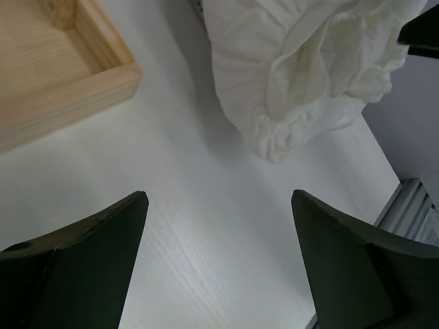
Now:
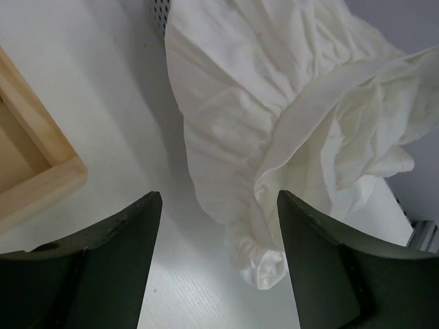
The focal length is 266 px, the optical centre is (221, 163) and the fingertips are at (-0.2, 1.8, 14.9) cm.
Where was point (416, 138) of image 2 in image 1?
[393, 67]
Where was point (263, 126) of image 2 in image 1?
[276, 37]
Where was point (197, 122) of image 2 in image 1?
[224, 43]
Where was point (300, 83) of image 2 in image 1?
[303, 5]
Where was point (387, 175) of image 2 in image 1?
[371, 97]
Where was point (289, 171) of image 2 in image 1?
[295, 75]
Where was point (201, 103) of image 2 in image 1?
[229, 26]
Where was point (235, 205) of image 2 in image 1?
[256, 95]
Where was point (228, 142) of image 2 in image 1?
[249, 52]
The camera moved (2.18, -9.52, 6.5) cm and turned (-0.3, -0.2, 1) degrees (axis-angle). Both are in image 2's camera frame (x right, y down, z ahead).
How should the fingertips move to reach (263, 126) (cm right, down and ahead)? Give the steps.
In image 1: (276, 37)
Lens distortion: small
Corrected for the turn = (276, 37) rotated by (0.3, 0.2, -1) degrees = (275, 34)
Parallax in y = 34 - 126 = -92 px
Pixels from centre = 34 - 163 = -129 px
Depth = (focal length * move down - pixels from centre * move ahead) / parallax = (266 * (-9.52) - (-129) * 6.5) / (-92) = (-2532.32 - (-838.5)) / (-92) = -1693.82 / (-92) = 18.4 cm
Right of the camera = (x - centre x) * depth / focal length = (263 - 221) * 18.4 / 266 = 2.9 cm
Down from the camera = (y - centre y) * depth / focal length = (126 - 163) * 18.4 / 266 = -2.6 cm
From the fingertips = (right, down, depth) - fingertips = (2.9, -2.6, 18.4) - (-0.2, 1.8, 14.9) = (3.1, -4.4, 3.5) cm
Between the fingers? no
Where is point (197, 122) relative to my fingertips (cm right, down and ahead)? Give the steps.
In image 1: (224, 43)
Lens distortion: small
Corrected for the turn = (224, 43) rotated by (0.3, 0.2, -1) degrees = (223, 41)
Parallax in y = 41 - 122 = -81 px
Pixels from centre = 41 - 163 = -122 px
Depth = (focal length * move down - pixels from centre * move ahead) / parallax = (266 * (-9.52) - (-122) * 6.5) / (-81) = (-2532.32 - (-793)) / (-81) = -1739.32 / (-81) = 21.5 cm
Right of the camera = (x - centre x) * depth / focal length = (197 - 221) * 21.5 / 266 = -1.9 cm
Down from the camera = (y - centre y) * depth / focal length = (122 - 163) * 21.5 / 266 = -3.3 cm
From the fingertips = (right, down, depth) - fingertips = (-1.9, -3.3, 21.5) - (-0.2, 1.8, 14.9) = (-1.7, -5.1, 6.6) cm
Between the fingers? no
